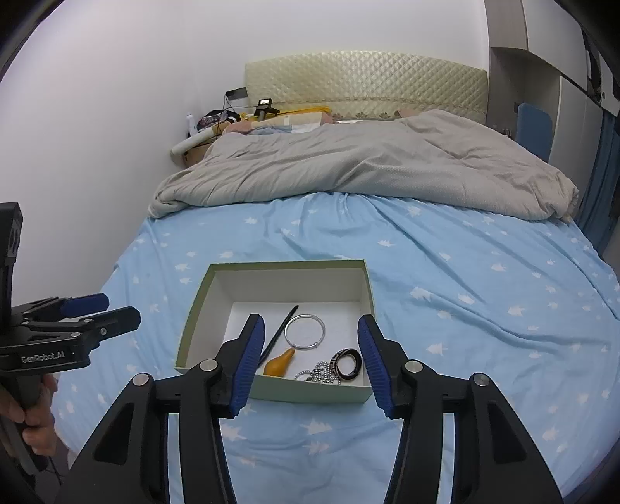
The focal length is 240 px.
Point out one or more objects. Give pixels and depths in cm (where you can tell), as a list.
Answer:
- box [194,310]: 29.9 cm
- beaded chain [320,372]
- orange gourd-shaped pendant [280,363]: 31.9 cm
- black patterned ring [348,363]
- silver bangle [305,332]
- thin black stick [281,330]: 37.6 cm

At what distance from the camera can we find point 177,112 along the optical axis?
1.224 metres

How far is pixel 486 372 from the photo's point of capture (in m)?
0.264

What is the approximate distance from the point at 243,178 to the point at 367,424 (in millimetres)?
662

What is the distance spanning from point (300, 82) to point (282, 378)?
1.657 meters

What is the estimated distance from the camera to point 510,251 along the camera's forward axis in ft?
1.386

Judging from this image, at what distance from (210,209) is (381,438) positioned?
0.719m

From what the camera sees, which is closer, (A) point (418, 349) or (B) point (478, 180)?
(A) point (418, 349)

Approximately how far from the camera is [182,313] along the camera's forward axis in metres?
0.418

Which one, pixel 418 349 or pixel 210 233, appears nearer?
pixel 418 349

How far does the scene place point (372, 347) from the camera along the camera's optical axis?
0.311ft

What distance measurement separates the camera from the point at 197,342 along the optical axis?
0.966 feet

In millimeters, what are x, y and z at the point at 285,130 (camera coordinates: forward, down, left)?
(1186, -708, 120)

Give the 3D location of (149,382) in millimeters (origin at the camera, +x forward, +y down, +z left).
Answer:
(62, 44, 55)

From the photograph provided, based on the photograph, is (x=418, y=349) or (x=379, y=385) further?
(x=418, y=349)

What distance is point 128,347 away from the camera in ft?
1.194

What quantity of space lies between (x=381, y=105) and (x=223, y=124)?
1.047 meters

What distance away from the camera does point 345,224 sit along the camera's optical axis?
21.84 inches
